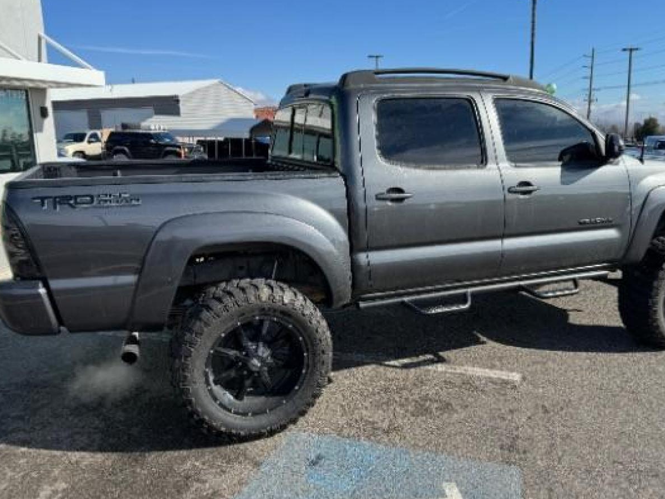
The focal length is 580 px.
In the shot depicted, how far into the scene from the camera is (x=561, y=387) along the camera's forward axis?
3857 millimetres

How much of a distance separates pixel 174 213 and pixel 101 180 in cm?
39

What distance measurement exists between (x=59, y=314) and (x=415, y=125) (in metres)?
2.30

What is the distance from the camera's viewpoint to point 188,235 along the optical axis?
120 inches

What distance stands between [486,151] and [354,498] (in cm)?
227

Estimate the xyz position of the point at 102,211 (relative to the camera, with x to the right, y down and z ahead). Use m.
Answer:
(-1.15, -0.19, 2.96)

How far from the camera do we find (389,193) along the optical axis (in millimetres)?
3464

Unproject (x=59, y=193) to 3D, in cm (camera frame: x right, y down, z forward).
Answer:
(-134, -28, 293)

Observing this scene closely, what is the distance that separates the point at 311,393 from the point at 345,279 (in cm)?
68

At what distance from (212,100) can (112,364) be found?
5643cm

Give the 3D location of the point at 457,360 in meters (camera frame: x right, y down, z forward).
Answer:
(0.94, 0.83, 4.36)

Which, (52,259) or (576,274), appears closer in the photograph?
(52,259)

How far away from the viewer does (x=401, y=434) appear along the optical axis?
3.31 meters

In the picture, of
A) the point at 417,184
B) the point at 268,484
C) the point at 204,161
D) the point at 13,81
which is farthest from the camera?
the point at 13,81

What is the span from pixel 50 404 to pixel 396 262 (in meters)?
2.39

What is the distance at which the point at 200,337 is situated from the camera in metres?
3.12

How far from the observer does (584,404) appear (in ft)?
11.8

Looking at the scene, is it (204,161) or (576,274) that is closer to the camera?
(576,274)

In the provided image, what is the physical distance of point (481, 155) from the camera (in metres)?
3.76

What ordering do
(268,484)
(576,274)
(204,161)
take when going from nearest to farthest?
(268,484) < (576,274) < (204,161)

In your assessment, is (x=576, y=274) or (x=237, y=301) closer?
(x=237, y=301)

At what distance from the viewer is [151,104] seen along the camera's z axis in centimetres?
5639

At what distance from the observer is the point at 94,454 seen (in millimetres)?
3201
